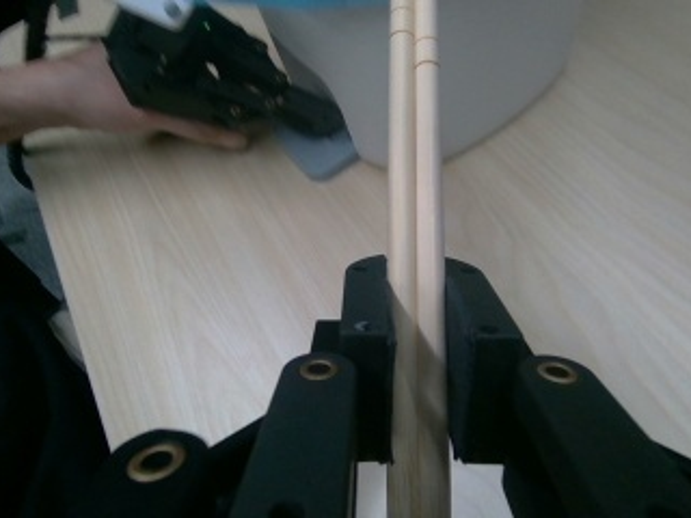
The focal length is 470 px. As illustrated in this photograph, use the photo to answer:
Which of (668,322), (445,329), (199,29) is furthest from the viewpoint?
(199,29)

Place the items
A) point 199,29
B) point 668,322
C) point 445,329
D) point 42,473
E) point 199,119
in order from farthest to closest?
point 42,473 → point 199,119 → point 199,29 → point 668,322 → point 445,329

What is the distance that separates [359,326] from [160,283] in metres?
0.259

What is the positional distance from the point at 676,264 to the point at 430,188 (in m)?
0.210

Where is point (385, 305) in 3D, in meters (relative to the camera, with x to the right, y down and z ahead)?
(0.007, 0.008, 0.086)

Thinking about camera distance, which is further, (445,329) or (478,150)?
(478,150)

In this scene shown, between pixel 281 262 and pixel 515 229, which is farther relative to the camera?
pixel 281 262

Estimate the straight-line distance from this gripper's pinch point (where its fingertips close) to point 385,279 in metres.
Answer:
0.012

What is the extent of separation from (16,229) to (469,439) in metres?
1.535

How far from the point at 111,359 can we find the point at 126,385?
0.022 m

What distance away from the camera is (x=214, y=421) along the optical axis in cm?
25.8

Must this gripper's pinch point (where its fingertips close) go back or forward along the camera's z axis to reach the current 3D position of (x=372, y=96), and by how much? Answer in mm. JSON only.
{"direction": "forward", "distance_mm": 135}

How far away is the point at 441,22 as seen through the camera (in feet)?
0.697

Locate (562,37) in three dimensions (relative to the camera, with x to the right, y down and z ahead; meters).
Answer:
(0.131, -0.134, 0.277)

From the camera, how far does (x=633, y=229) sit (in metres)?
0.255

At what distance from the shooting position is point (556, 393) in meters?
0.064

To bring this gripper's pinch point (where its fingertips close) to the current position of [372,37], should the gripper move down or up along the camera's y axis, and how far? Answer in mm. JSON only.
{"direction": "up", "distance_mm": 106}

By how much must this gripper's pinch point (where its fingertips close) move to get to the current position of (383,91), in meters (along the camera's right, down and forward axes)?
(0.007, -0.093, 0.131)

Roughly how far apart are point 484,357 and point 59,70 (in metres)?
0.319

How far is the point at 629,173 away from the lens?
27.1 cm

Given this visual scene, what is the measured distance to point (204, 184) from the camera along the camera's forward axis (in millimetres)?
341

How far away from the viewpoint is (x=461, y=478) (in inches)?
8.62

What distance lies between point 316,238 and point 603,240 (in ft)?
0.550

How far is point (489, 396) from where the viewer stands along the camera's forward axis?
7.5cm

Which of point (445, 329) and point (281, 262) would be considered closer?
point (445, 329)

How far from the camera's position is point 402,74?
0.402 feet

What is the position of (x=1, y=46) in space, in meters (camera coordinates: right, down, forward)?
(-0.347, -0.215, 0.483)
